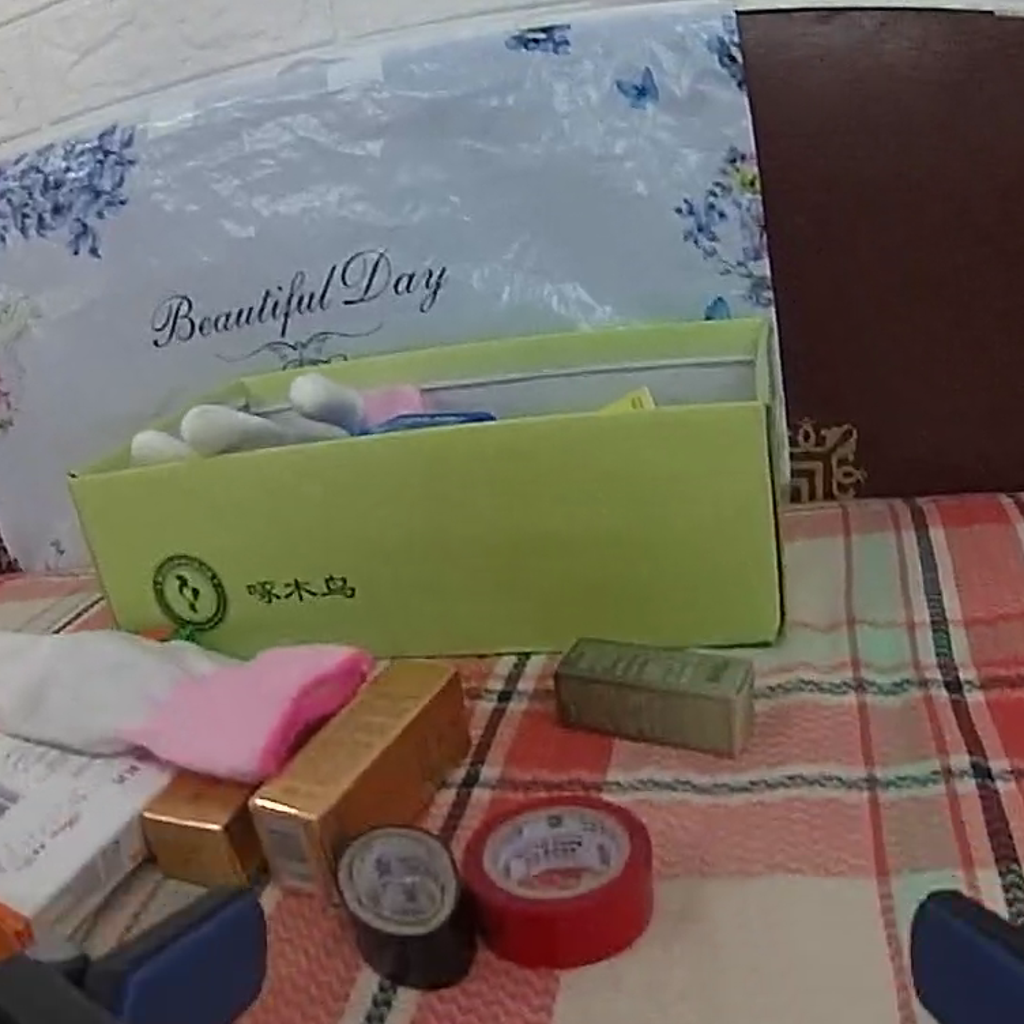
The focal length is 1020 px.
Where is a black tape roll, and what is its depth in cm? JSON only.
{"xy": [403, 893], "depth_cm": 23.5}
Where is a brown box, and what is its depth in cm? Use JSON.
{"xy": [395, 740], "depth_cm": 28.1}
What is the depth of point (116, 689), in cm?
29.7
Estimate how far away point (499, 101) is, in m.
0.434
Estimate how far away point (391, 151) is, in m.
0.451
